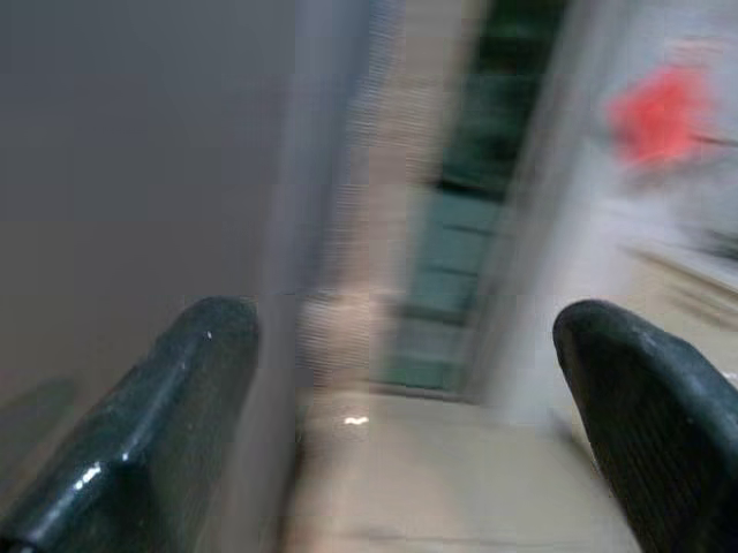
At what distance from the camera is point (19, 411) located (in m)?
0.214

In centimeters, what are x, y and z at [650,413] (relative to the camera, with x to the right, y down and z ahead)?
(4.1, 2.0, 6.9)

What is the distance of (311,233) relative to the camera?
8.06 inches

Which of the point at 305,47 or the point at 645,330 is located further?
the point at 305,47

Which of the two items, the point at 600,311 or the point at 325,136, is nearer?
the point at 600,311

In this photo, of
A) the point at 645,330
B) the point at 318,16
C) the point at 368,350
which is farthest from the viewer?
the point at 368,350

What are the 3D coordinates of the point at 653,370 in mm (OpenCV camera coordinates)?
(42, 14, 69)

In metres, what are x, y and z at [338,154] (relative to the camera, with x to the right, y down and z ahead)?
(-0.013, -0.050, 0.196)

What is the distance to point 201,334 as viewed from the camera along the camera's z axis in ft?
0.252

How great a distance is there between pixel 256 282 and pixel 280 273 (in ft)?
0.037

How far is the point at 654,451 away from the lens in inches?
2.66

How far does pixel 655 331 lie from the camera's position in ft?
0.250

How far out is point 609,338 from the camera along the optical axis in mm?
82

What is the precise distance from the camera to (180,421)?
64 millimetres

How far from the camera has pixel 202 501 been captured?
0.072 metres

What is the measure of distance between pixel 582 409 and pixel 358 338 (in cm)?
15.1

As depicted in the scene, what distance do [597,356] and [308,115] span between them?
0.143 m

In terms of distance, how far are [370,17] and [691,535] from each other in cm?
18.0

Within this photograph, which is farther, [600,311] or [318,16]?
[318,16]

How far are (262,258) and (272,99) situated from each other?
65 millimetres

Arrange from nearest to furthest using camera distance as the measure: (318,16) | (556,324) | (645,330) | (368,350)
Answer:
(645,330)
(556,324)
(318,16)
(368,350)

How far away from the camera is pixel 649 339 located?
2.90 inches

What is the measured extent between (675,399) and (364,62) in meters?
0.160
